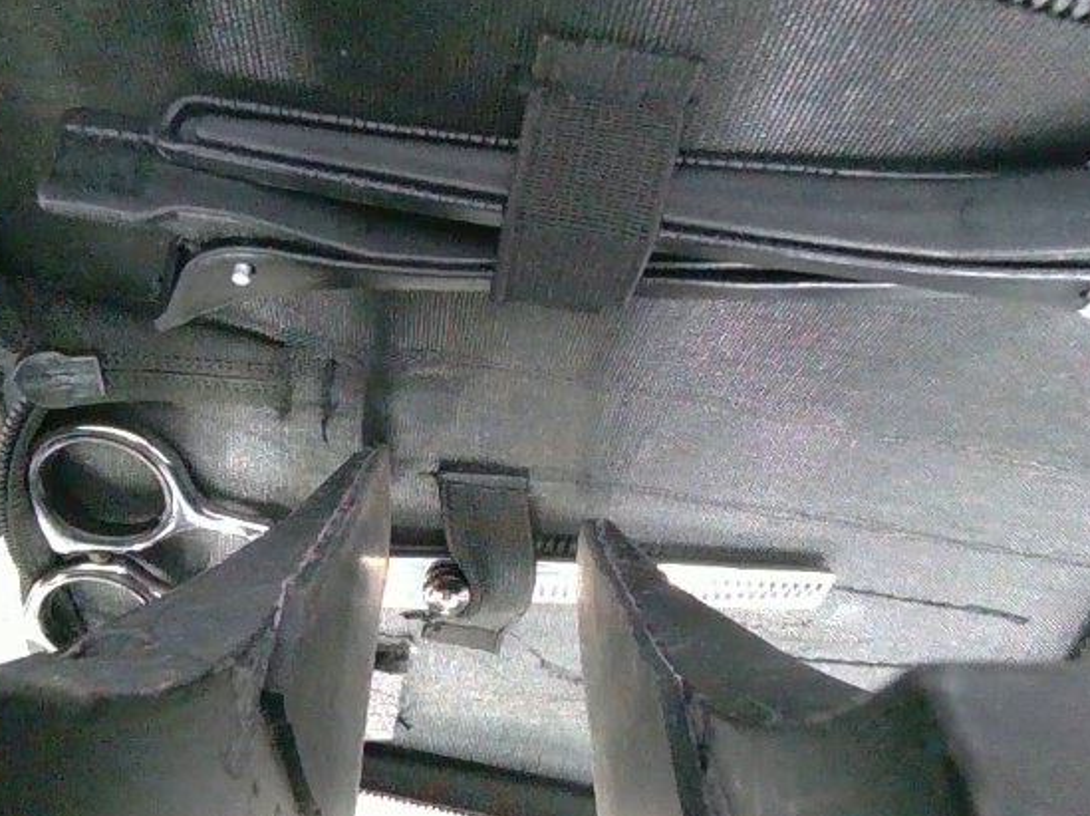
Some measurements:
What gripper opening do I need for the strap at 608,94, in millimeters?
Probably around 18 millimeters.

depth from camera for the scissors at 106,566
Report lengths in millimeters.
157 millimeters, roughly.

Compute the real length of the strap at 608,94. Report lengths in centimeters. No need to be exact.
I'd guess 3 centimeters.

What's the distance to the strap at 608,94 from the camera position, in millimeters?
100 millimeters or so.

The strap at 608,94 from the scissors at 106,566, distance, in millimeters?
They're about 120 millimeters apart.

